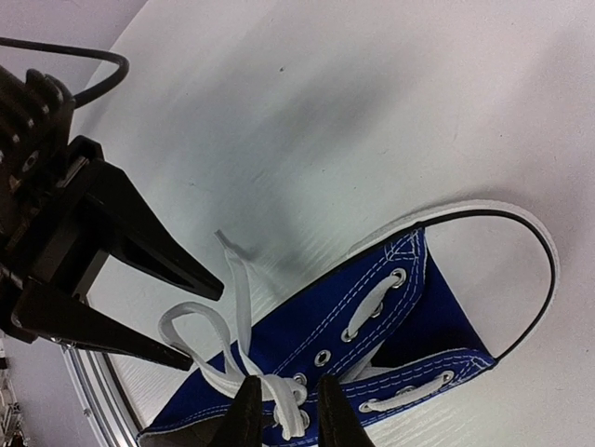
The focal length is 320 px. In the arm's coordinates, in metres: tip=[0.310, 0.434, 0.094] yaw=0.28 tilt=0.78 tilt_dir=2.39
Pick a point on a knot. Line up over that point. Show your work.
Knot: pixel (293, 410)
Spot straight below the gripper: (342, 356)
Gap right in the image ≈ -0.015 m
Gap up in the image ≈ -0.022 m
Image right, in the arm's axes = (cos(yaw), sin(yaw)) = (cos(0.28), sin(0.28)) = (0.961, 0.276)
Image up, in the arm's axes = (-sin(yaw), cos(yaw)) = (-0.276, 0.961)
Move = gap right × image right + gap up × image up = -0.015 × (0.961, 0.276) + (-0.022) × (-0.276, 0.961) = (-0.008, -0.025) m
Goal = tip + move = (0.310, 0.434) + (-0.008, -0.025) = (0.302, 0.409) m
Distance to move = √((-0.008)² + (-0.025)²) = 0.026 m
Lined up to begin with (within 0.02 m)? 0.026 ≥ 0.02, so no
